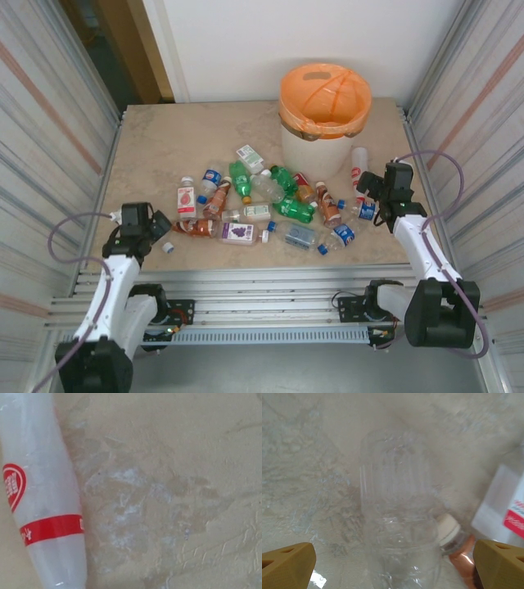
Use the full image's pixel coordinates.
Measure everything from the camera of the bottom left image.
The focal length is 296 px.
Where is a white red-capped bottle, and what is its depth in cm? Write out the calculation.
Position in the image: (36, 499)
Endpoints: (9, 506), (79, 490)
Span in pixels = sqrt((79 - 9)^2 + (506 - 490)^2) = 72 px
True span ≈ 5.2 cm
Depth = focal length * true span / span in pixels = 296 * 5.2 / 72 = 21.4 cm
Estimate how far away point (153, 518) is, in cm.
23.7
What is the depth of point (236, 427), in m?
0.256
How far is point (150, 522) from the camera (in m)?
0.237
